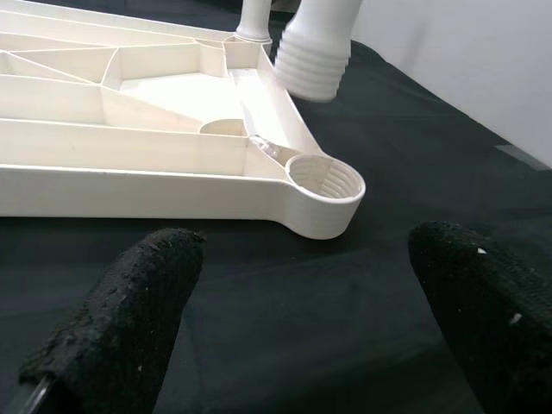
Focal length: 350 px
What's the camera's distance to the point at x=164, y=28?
In this image, the depth of the point at x=164, y=28 is roughly 408 mm.
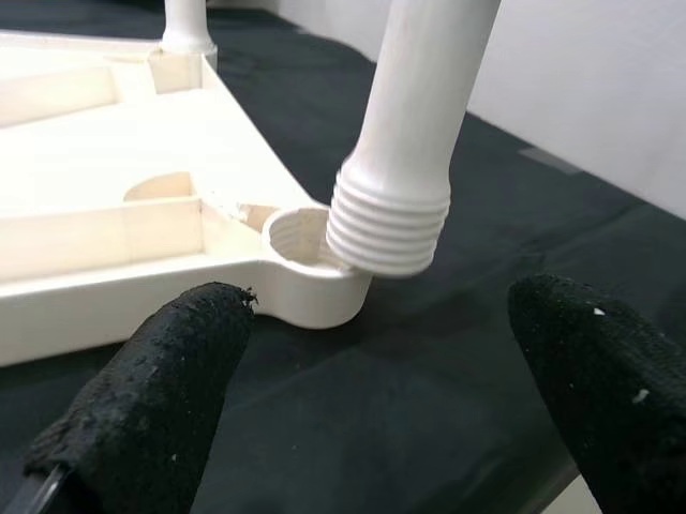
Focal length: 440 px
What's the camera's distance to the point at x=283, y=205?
In this image, the depth of the point at x=283, y=205 is roughly 220 mm.
